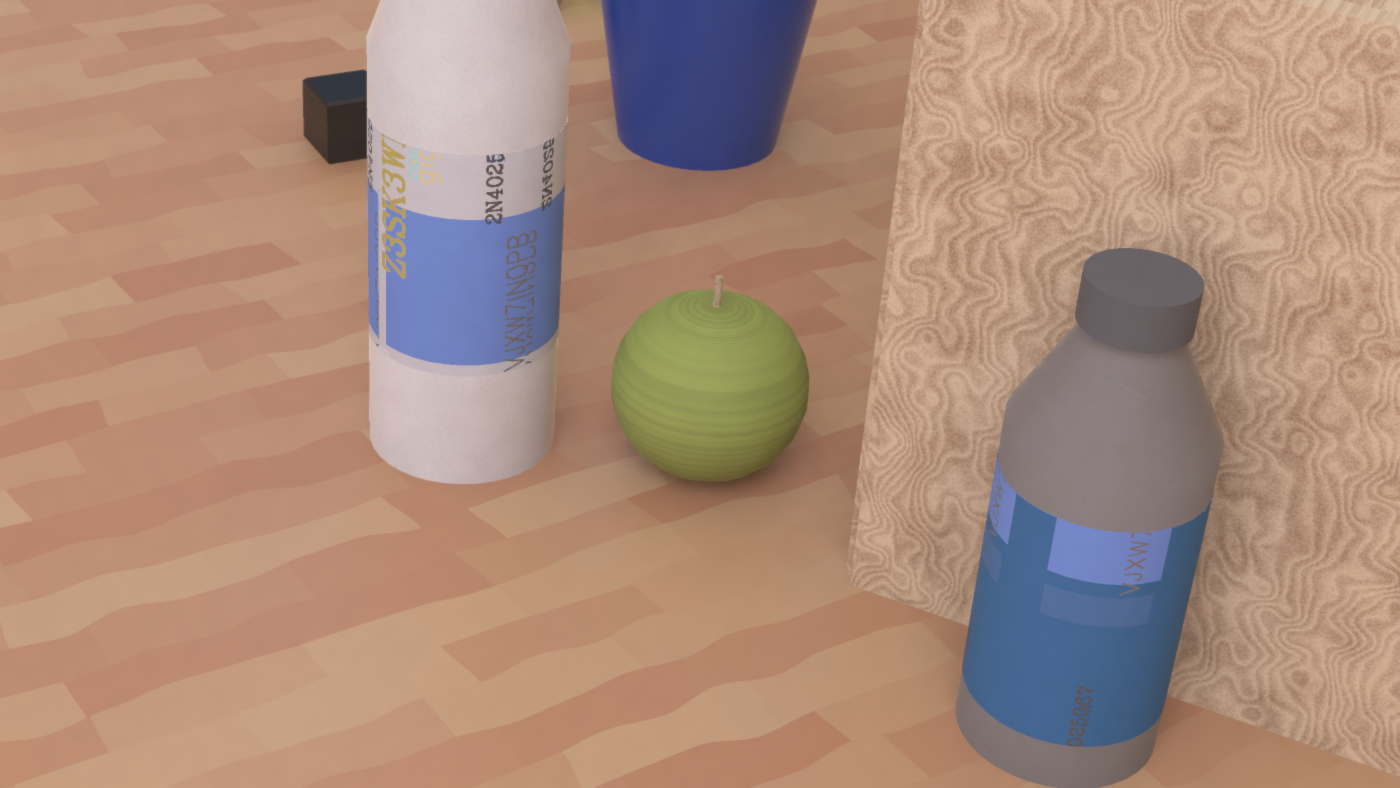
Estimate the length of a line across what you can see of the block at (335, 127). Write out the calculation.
Physical size: about 3.6 cm
Edges: (334, 74), (336, 163)
Apparent size = sqrt((336 - 334)^2 + (163 - 74)^2) = 89 px
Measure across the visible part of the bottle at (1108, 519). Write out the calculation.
Physical size: about 5.5 cm
Edges: (990, 499), (1203, 536)
Apparent size = sqrt((1203 - 990)^2 + (536 - 499)^2) = 216 px
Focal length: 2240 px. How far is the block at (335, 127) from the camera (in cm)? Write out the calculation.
Depth = focal length * physical size / apparent size = 2240 * 3.6 / 89 = 90.6 cm
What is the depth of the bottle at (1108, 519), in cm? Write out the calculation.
Depth = focal length * physical size / apparent size = 2240 * 5.5 / 216 = 57.0 cm
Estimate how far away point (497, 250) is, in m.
0.669
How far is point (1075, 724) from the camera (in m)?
0.595
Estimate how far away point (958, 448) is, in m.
0.639
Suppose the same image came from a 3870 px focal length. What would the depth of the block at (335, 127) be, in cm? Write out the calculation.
Depth = focal length * physical size / apparent size = 3870 * 3.6 / 89 = 156.5 cm
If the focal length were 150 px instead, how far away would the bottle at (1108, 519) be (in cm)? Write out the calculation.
Depth = focal length * physical size / apparent size = 150 * 5.5 / 216 = 3.8 cm
